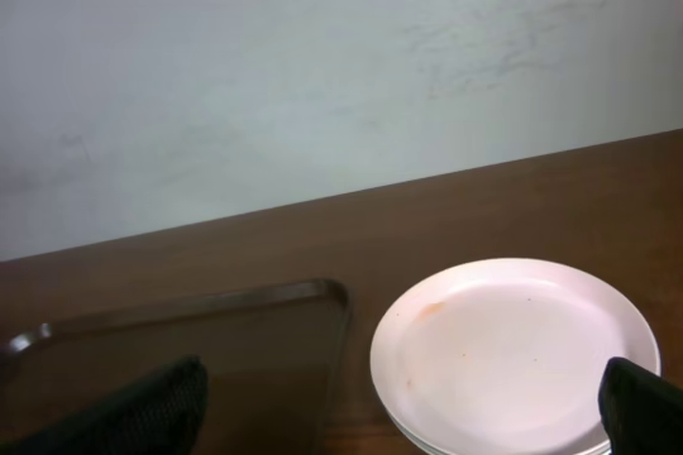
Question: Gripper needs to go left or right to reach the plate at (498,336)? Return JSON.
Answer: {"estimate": "right"}

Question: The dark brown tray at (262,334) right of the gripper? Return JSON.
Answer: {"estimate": false}

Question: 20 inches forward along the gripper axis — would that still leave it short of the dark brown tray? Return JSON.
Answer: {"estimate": false}

